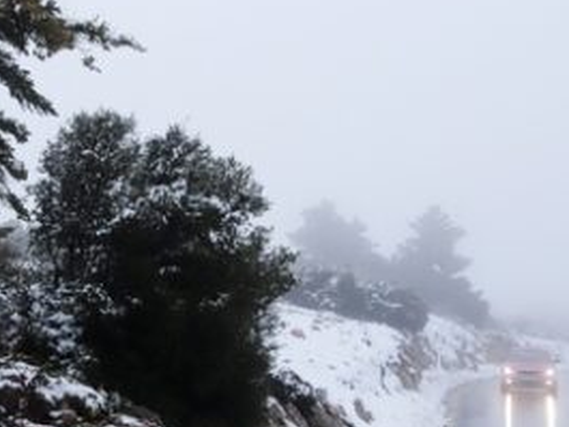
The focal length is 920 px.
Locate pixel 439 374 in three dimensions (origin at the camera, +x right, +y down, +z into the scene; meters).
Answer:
(6.88, 7.29, 42.57)

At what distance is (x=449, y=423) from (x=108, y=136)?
12.7 m

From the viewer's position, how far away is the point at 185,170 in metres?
11.0

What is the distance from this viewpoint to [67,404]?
6687 mm

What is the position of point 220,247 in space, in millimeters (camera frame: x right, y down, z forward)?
(-731, 390, 10392)

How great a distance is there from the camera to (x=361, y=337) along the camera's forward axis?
31.4 metres

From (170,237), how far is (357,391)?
11986 mm

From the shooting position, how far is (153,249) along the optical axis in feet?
33.8

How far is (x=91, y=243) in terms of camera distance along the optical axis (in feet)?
35.3

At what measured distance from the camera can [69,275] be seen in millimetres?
10678

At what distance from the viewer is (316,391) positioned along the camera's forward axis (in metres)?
15.4

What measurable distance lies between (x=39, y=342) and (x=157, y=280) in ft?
4.92

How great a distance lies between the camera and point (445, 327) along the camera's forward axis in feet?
184

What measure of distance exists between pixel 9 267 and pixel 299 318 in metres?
25.0

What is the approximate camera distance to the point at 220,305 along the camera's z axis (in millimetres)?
9949

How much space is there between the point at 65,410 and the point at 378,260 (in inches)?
2740

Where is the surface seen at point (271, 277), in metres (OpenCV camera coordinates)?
(-0.16, 0.75, 10.77)
